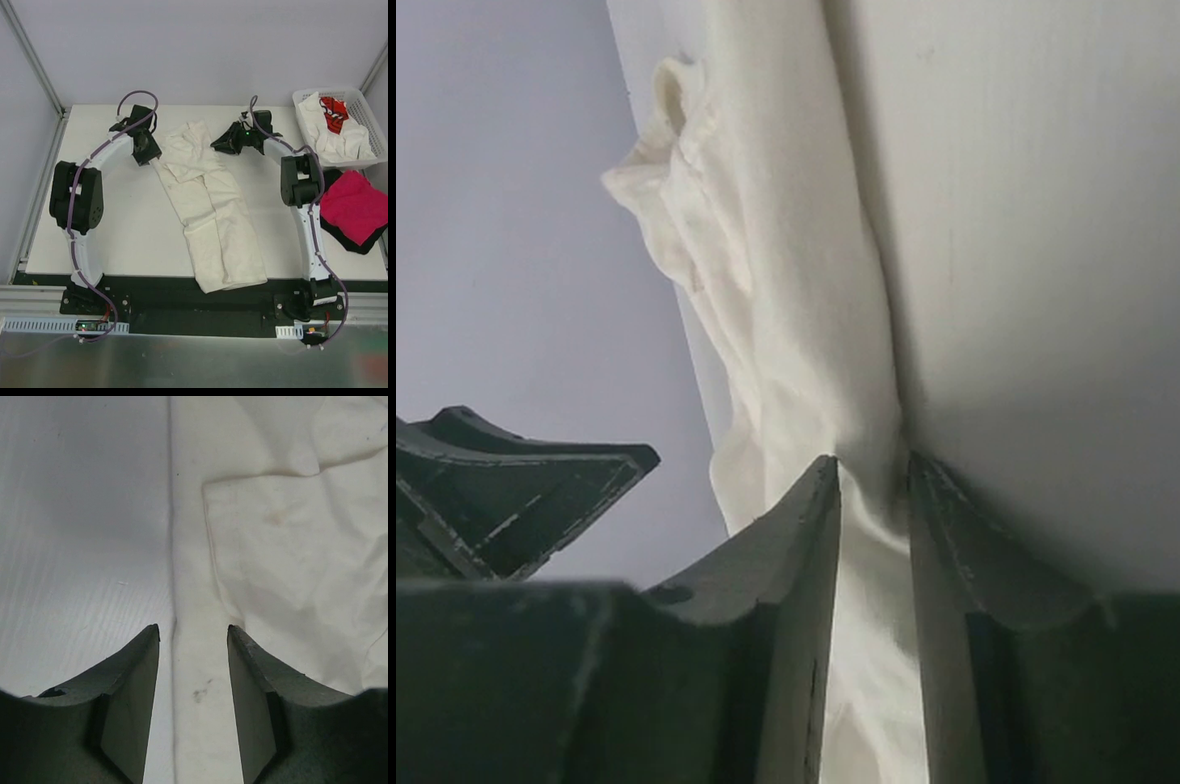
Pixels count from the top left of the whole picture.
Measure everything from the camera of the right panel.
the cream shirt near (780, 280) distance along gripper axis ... 1.3 inches
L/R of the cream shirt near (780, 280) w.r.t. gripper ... left
